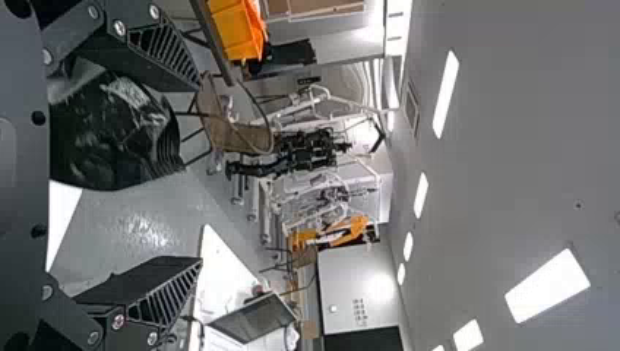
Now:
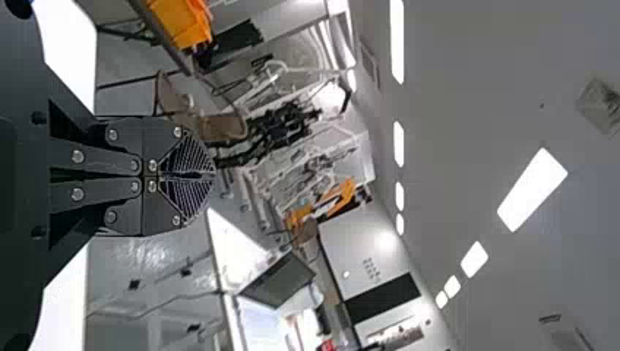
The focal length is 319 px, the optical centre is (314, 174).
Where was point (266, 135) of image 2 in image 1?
[292, 154]
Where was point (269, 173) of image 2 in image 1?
[286, 188]
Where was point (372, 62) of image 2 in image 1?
[415, 109]
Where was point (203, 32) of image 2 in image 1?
[255, 50]
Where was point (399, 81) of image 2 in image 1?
[437, 134]
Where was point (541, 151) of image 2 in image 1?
[565, 252]
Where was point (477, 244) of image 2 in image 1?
[474, 323]
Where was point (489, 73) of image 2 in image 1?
[529, 156]
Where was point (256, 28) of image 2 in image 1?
[312, 49]
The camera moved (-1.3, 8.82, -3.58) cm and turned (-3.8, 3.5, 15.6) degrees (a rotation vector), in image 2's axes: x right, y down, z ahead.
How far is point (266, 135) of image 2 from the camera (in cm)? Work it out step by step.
Same point in image 1: (292, 154)
Lens distortion: small
Corrected for the turn = (292, 154) rotated by (3.8, -3.5, -15.6) degrees = (265, 142)
Shift in y = 142 - 135 = 7 px, too small to triangulate
Depth by eye ≈ 328.6 cm
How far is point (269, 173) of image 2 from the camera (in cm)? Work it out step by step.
Same point in image 1: (286, 188)
Lens distortion: small
Corrected for the turn = (286, 188) rotated by (3.8, -3.5, -15.6) degrees = (268, 177)
Shift in y = 177 - 173 = 4 px, too small to triangulate
Depth by eye ≈ 549.0 cm
